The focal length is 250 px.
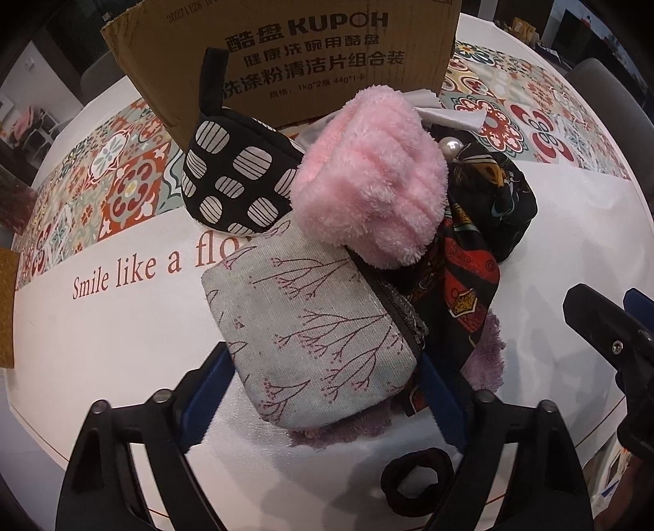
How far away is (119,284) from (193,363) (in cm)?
10.5

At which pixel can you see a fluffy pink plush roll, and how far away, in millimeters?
(368, 184), 75 millimeters

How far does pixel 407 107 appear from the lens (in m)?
0.082

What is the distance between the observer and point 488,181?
83 mm

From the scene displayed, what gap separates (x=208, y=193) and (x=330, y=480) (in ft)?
0.621

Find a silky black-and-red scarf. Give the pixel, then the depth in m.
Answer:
(470, 266), 0.088 m

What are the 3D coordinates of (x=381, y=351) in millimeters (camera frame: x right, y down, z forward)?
(24, 31, 99)

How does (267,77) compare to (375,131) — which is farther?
(267,77)

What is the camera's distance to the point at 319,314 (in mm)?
109

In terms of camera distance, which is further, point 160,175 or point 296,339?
point 160,175

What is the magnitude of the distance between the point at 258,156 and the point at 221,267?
0.057 meters

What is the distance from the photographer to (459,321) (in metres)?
0.086

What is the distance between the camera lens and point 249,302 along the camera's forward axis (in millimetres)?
109

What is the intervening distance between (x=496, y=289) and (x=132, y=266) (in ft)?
0.808

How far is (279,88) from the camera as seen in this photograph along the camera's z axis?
5.50 inches

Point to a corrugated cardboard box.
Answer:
(286, 53)

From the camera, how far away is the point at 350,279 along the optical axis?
0.363ft

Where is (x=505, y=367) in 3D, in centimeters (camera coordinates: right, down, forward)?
(11.6, 5.7, 12.3)

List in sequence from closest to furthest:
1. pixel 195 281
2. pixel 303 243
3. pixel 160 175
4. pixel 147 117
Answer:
pixel 303 243
pixel 195 281
pixel 160 175
pixel 147 117

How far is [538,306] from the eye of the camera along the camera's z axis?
0.129 meters

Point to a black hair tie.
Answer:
[417, 482]
